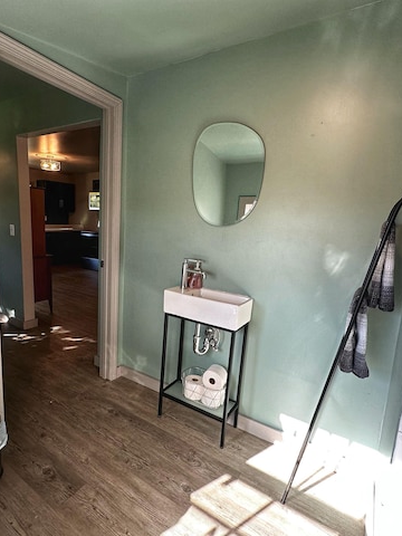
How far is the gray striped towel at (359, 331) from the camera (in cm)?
131.5
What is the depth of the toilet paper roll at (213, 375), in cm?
181.8
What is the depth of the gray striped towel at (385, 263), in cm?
123.0
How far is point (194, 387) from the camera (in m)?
1.880
